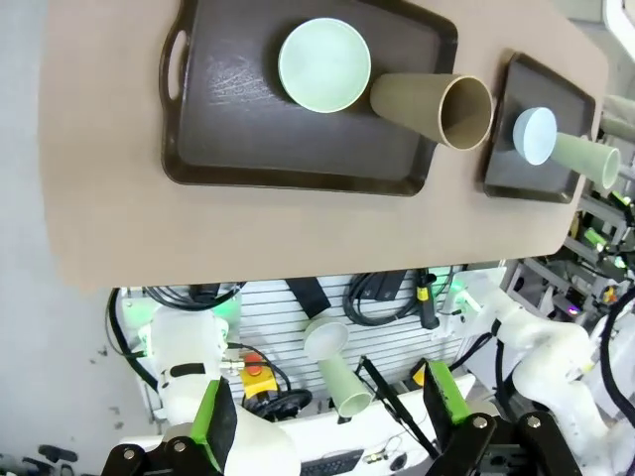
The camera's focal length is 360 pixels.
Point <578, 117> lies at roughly 65.3 centimetres from the camera.
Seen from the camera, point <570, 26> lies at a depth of 55.5 centimetres.
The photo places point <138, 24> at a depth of 31.8 centimetres.
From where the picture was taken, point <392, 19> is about 44.2 centimetres away.
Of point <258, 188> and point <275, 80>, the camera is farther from point <258, 188>.
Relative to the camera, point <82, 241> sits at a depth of 41.2 centimetres.
